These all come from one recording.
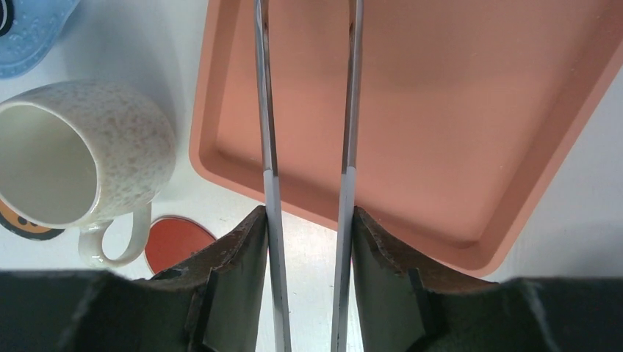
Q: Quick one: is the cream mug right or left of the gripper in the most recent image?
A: Left.
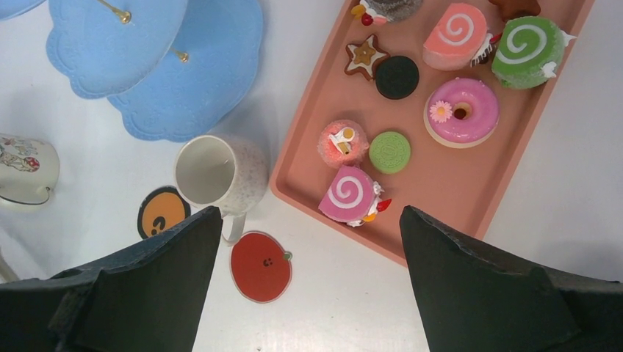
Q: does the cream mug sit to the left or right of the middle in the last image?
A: Left.
